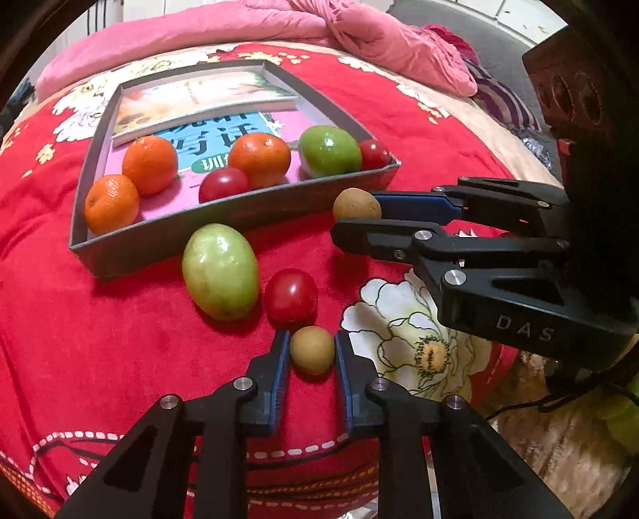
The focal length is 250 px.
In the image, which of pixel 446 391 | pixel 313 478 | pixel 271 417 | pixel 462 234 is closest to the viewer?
pixel 271 417

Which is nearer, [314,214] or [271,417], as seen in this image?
[271,417]

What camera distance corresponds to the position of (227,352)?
115 millimetres

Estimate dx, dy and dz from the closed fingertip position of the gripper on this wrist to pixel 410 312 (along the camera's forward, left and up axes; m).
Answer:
(0.019, -0.062, 0.010)

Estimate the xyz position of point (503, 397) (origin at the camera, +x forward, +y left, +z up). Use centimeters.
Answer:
(14.5, -16.3, -10.7)

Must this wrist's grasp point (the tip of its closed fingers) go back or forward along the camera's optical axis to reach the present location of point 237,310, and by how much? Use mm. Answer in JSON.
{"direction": "back", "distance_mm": 19}

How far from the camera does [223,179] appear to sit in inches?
4.80

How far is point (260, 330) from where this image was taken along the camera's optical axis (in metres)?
0.124

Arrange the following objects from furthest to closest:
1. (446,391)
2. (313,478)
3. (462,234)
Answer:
(462,234), (446,391), (313,478)

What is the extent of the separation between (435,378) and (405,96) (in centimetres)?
44.0

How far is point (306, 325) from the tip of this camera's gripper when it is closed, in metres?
0.008

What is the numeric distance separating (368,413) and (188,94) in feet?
1.083

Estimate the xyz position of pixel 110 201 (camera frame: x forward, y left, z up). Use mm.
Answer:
(96, 111, 39)

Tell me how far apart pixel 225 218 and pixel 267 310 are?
54 mm

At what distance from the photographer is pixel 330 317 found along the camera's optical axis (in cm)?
13.7

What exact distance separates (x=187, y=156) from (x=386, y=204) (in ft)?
0.509

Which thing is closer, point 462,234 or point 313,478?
point 313,478

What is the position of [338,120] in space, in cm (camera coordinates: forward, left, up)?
(20.6, -2.3, 14.9)

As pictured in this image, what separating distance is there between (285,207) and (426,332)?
0.392ft

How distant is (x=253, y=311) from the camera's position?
0.422 feet

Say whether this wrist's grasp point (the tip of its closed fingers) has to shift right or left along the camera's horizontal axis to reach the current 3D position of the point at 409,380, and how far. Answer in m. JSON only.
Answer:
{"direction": "right", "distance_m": 0.057}

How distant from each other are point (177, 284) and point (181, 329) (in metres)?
0.026

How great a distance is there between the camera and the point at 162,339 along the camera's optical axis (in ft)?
0.350

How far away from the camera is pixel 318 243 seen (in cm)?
15.6

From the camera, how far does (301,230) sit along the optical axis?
6.19 inches

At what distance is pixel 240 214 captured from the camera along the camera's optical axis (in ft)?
0.419

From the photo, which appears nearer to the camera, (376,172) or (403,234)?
(403,234)
